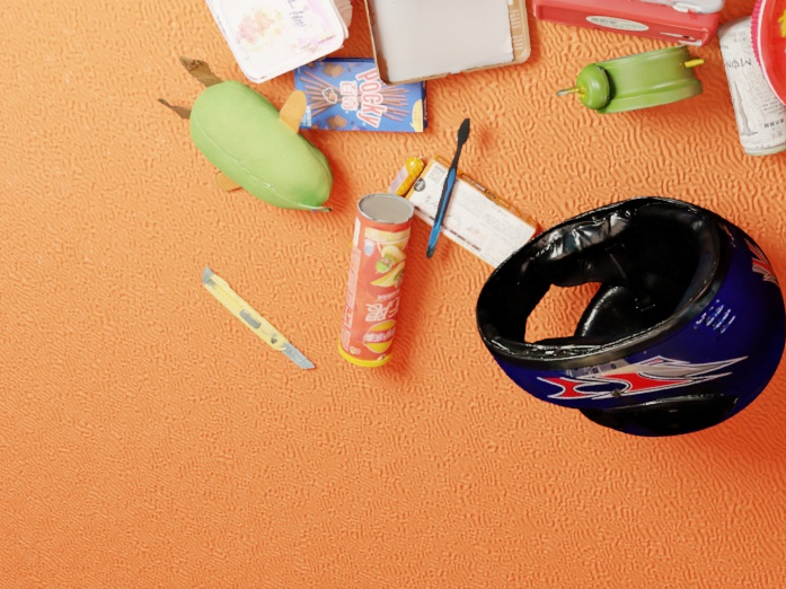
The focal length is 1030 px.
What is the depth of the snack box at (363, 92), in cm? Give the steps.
Opposite edges: (294, 87), (424, 87)
True size parallel to the image plane ≈ 15.5 cm
Size in pixels = 424 - 294 = 130 px
Depth = focal length · true size / size in pixels = 1030 · 15.5 / 130 = 122.8 cm
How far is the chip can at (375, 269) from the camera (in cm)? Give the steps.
Opposite edges: (387, 193), (362, 366)
True size parallel to the image plane ≈ 21.5 cm
Size in pixels = √((387 - 362)² + (366 - 193)²) = 175 px
Depth = focal length · true size / size in pixels = 1030 · 21.5 / 175 = 126.5 cm
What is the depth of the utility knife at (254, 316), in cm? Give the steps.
Opposite edges: (202, 272), (306, 369)
True size parallel to the image plane ≈ 18.9 cm
Size in pixels = √((306 - 202)² + (369 - 272)²) = 142 px
Depth = focal length · true size / size in pixels = 1030 · 18.9 / 142 = 137.1 cm
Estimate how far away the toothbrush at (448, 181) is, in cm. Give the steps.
Opposite edges: (467, 118), (429, 258)
True size parallel to the image plane ≈ 17.3 cm
Size in pixels = √((467 - 429)² + (258 - 118)²) = 145 px
Depth = focal length · true size / size in pixels = 1030 · 17.3 / 145 = 122.9 cm
